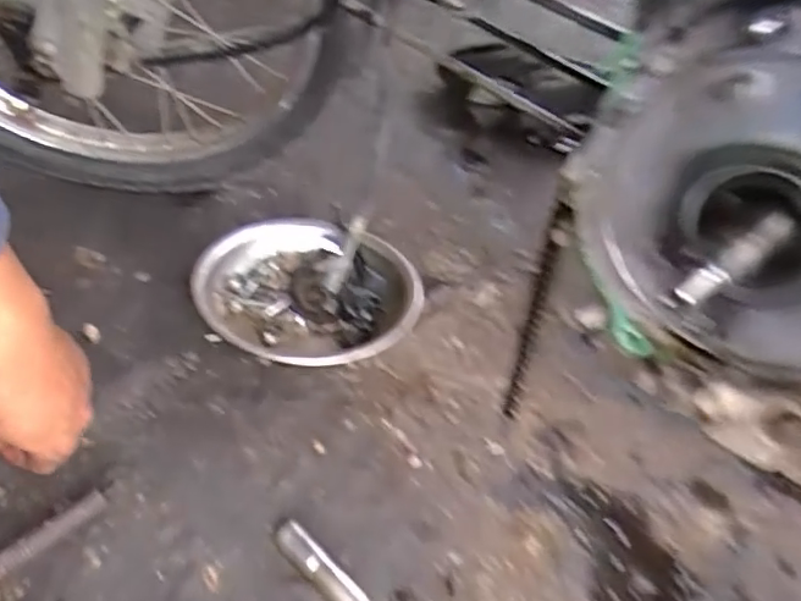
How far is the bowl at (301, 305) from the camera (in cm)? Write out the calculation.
Edge pixels: (192, 270), (420, 315)
True size ≈ 22.7 cm
Size in pixels = √((420 - 192)² + (315 - 270)²) = 232 px
Focal length ≈ 680 px
Depth = focal length · true size / size in pixels = 680 · 22.7 / 232 = 66.5 cm
